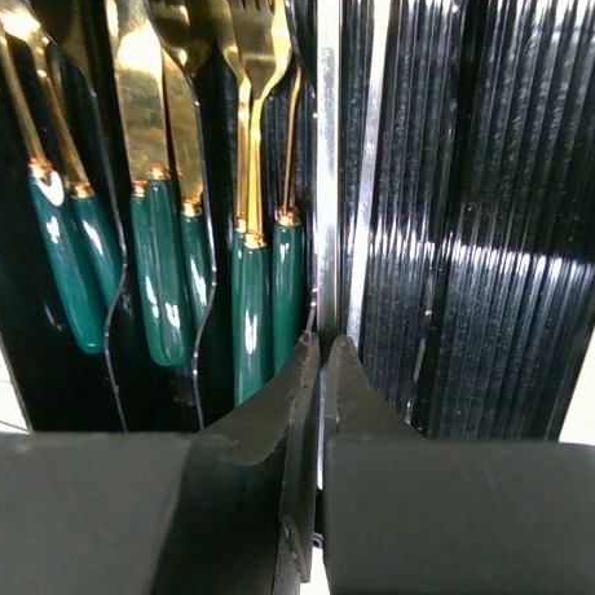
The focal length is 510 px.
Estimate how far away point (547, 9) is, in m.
0.136
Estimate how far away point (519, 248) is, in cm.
16.8
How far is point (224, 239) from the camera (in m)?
0.200
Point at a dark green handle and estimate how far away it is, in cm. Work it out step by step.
Pixel: (75, 281)
Endpoints: (52, 269), (87, 258)
Size in the image = √((87 − 52)² + (269 − 258)²) = 37 px
Actual size ≈ 1.4 cm
Depth = focal length × actual size / size in the image = 510 × 1.4 / 37 = 19.3 cm
